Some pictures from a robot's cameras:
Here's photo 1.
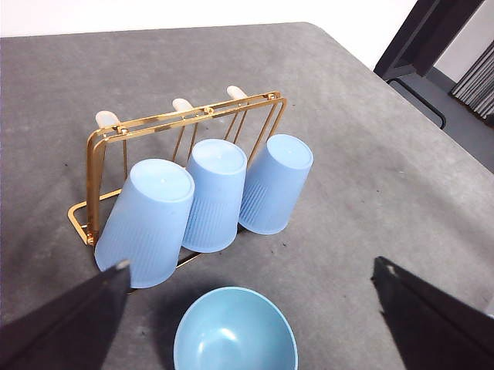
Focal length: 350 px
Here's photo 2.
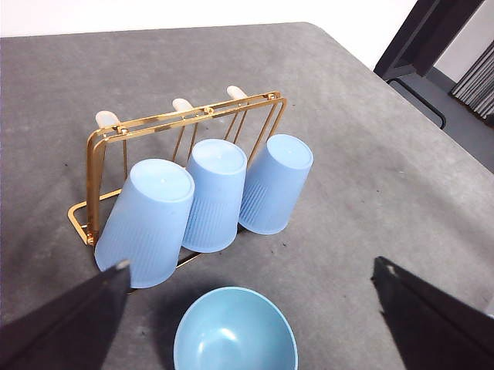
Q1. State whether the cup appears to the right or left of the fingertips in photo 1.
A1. Left.

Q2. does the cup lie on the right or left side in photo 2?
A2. Left.

